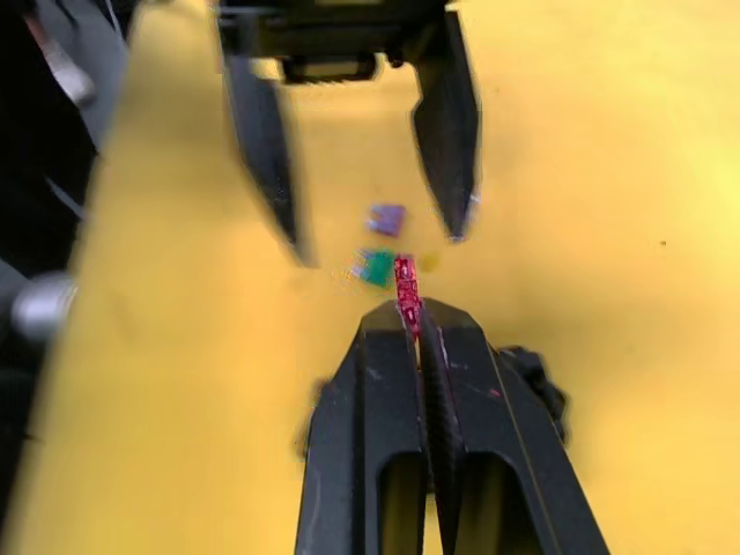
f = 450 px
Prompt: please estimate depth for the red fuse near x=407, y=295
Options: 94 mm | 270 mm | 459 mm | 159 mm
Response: 94 mm

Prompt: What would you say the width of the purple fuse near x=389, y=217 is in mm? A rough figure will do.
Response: 18 mm

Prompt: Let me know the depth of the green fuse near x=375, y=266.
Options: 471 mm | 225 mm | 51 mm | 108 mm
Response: 225 mm

